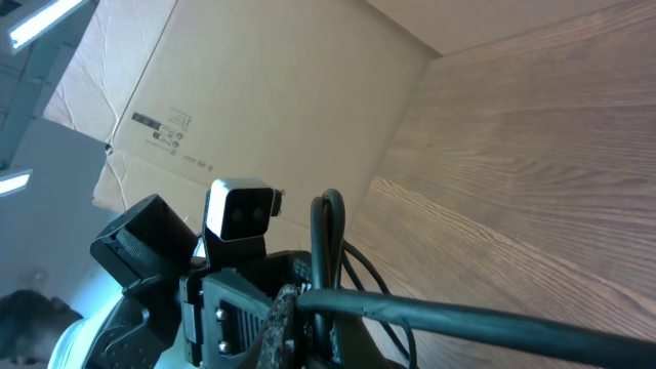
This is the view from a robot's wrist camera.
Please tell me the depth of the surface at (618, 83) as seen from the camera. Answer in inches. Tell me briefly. The distance from the camera to the surface at (618, 83) is 17.3 in.
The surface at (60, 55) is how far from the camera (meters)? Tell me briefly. From where the picture was taken, the surface at (60, 55) is about 2.477 m away.
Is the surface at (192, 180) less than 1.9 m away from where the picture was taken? Yep
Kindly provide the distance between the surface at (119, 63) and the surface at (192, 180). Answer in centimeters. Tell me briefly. As the crow flies, the surface at (119, 63) to the surface at (192, 180) is 32.8 cm.
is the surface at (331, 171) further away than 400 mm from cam Yep
